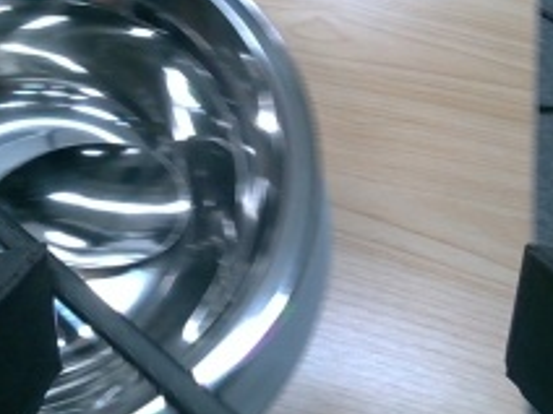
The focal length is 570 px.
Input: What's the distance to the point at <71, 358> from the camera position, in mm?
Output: The depth is 133 mm.
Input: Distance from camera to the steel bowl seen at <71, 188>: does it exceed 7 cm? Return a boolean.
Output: true
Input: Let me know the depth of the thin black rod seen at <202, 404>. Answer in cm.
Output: I'd estimate 10 cm.
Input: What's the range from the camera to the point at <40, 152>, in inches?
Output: About 6 in.
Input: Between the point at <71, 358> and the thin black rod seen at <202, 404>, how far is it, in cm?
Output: About 5 cm, straight-line.
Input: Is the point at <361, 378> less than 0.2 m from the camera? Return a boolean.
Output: true
